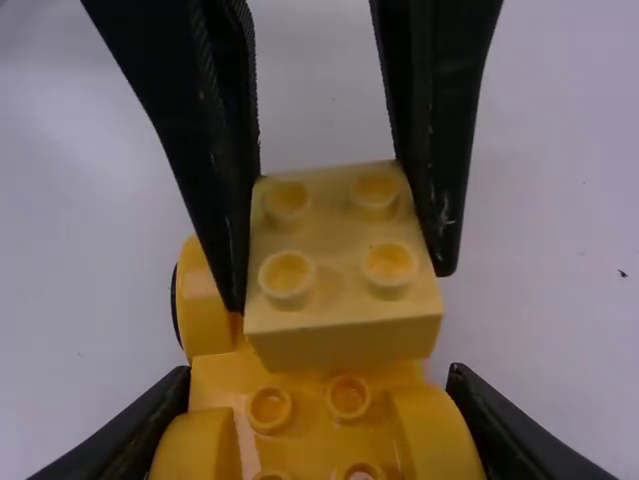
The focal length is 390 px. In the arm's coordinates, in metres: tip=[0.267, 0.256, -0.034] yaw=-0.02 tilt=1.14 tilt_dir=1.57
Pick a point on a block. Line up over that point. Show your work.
Block: at (338, 255)
Going straight down, the gripper lands at: (323, 388)
Error right in the image: about 0.005 m
Error up in the image: about 0.010 m
Image right, in the arm's axes = (cos(yaw), sin(yaw)) = (cos(-0.02), sin(-0.02)) = (1.000, -0.020)
Image up, in the arm's axes = (-sin(yaw), cos(yaw)) = (0.020, 1.000)
Move = error right * image right + error up * image up = 0.005 * (1.000, -0.020) + 0.010 * (0.020, 1.000) = (0.005, 0.010) m
New position = tip + move = (0.267, 0.256) + (0.005, 0.010) = (0.272, 0.266) m
Length of the move = sqrt(0.005^2 + 0.010^2) = 0.011 m
Lined up before moving (within 0.02 m)? 0.011 < 0.02, so yes
